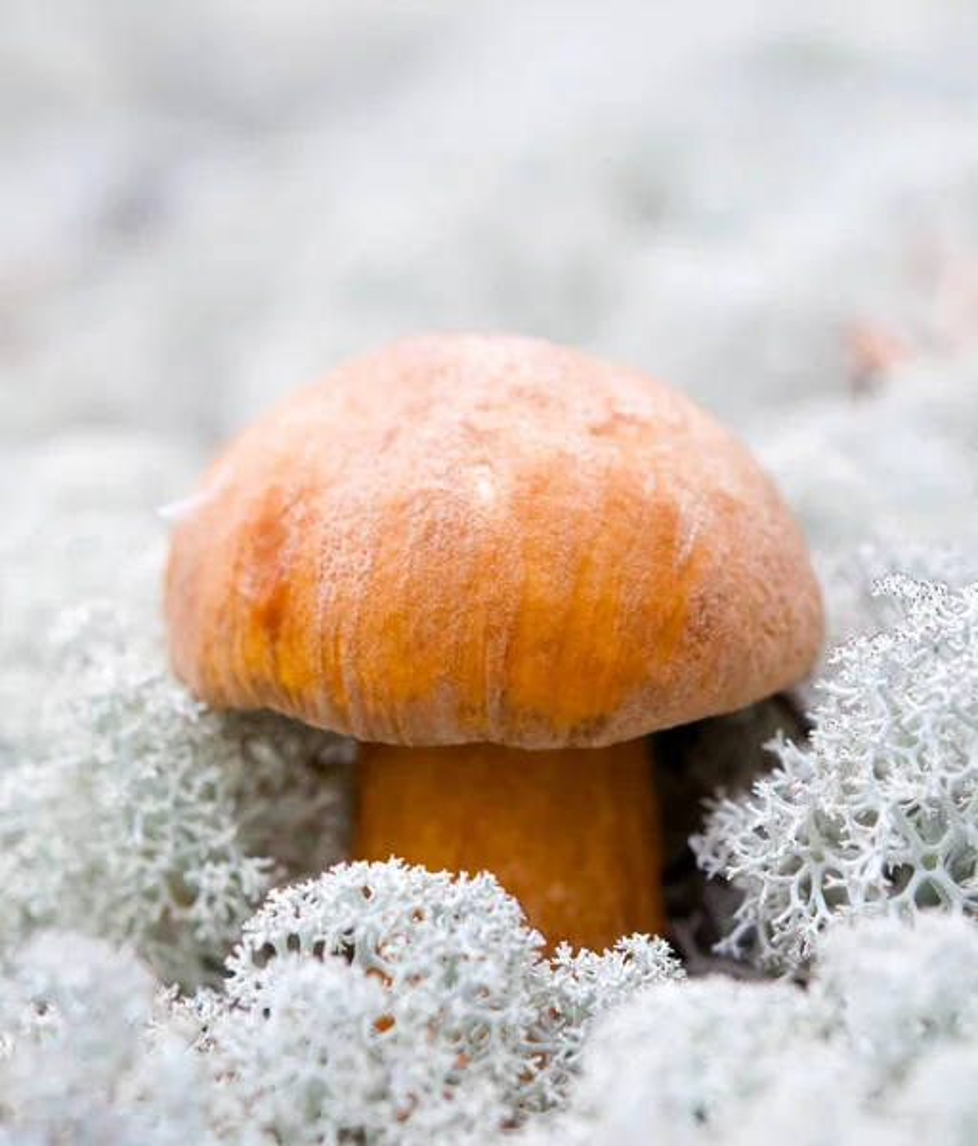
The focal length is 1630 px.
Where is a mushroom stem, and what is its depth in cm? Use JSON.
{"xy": [526, 827], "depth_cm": 15.1}
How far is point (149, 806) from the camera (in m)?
0.156
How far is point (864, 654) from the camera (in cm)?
13.4
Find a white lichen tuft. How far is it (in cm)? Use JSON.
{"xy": [407, 1007], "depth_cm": 11.8}
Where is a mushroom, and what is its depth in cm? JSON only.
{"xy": [493, 604], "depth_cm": 13.4}
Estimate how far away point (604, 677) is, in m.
0.135
